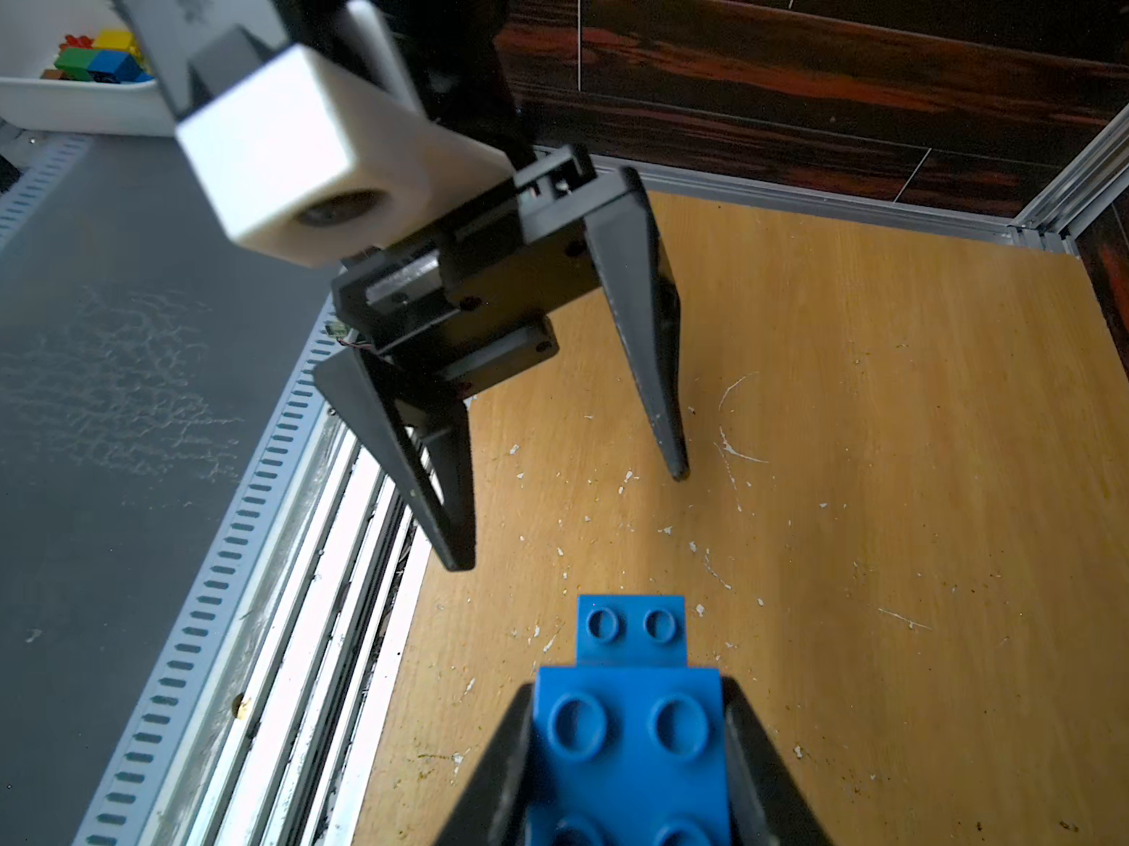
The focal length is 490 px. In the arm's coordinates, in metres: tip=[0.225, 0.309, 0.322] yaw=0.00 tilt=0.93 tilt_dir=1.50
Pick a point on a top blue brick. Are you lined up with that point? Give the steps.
Top blue brick: pixel (630, 751)
Where the gripper would land if it went straight down: (614, 708)
Gap right in the image ≈ 0.000 m
Gap up in the image ≈ -0.004 m
Image right, in the arm's axes = (cos(yaw), sin(yaw)) = (cos(0.00), sin(0.00)) = (1.000, 0.000)
Image up, in the arm's axes = (-sin(yaw), cos(yaw)) = (0.000, 1.000)
Move = gap right × image right + gap up × image up = 0.000 × (1.000, 0.000) + (-0.004) × (0.000, 1.000) = (0.000, -0.004) m
Target = tip + move = (0.225, 0.309) + (0.000, -0.004) = (0.225, 0.305) m
Distance to move = √(0.000² + (-0.004)²) = 0.004 m
Lined up (within 0.02 m)? 0.004 < 0.02, so yes
